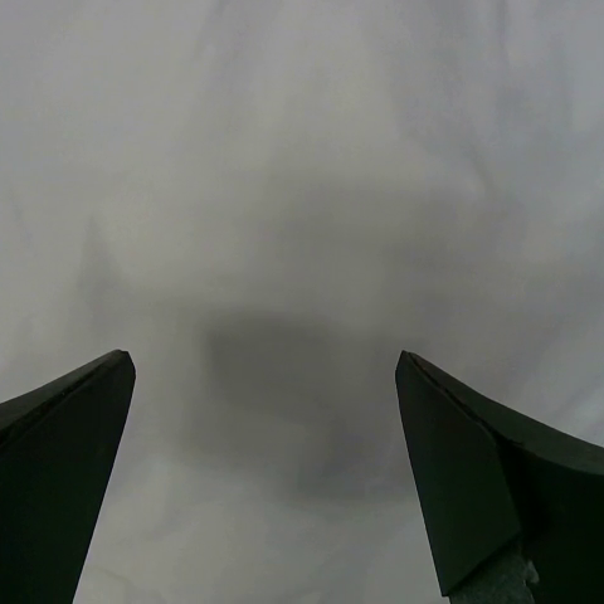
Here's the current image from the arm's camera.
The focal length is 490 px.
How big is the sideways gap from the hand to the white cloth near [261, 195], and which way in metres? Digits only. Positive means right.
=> -0.003
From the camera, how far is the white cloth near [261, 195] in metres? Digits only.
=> 0.189
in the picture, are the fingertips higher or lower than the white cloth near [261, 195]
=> lower
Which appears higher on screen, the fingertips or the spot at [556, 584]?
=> the fingertips
